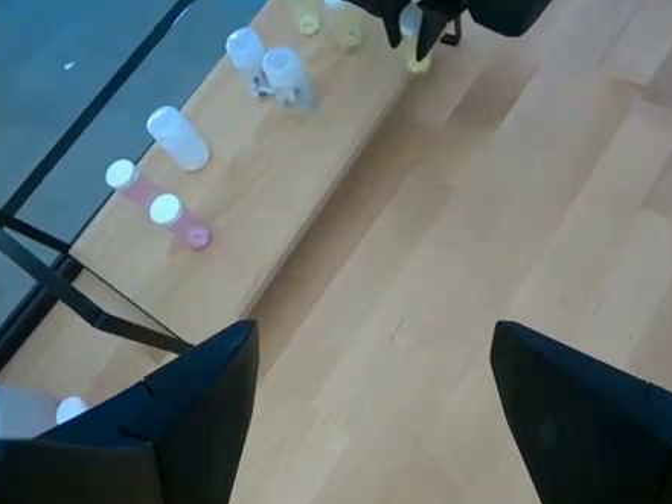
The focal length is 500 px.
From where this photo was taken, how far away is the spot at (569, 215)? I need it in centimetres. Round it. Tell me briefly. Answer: The camera sees the spot at (569, 215) at a depth of 43 centimetres.
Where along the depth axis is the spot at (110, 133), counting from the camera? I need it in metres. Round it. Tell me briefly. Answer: The spot at (110, 133) has a depth from the camera of 1.81 metres.
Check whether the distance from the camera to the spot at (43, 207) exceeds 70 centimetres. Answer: yes
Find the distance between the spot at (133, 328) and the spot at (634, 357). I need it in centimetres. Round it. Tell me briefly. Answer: The straight-line distance between the spot at (133, 328) and the spot at (634, 357) is 36 centimetres.
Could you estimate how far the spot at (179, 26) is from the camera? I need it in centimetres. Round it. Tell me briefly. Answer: In this image, the depth of the spot at (179, 26) is roughly 194 centimetres.
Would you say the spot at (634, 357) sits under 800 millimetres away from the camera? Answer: yes
